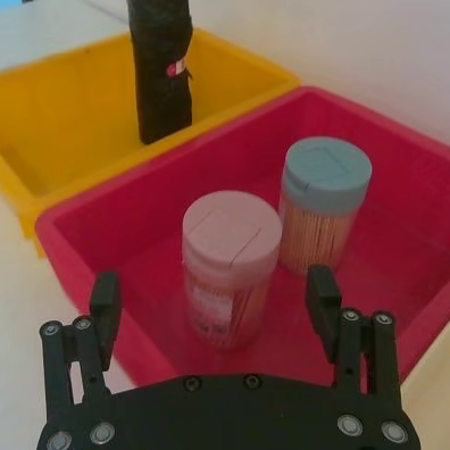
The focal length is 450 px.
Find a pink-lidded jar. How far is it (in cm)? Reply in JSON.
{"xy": [214, 296], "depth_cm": 22.7}
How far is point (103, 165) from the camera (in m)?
0.393
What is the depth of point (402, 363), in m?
0.180
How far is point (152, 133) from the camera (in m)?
0.398
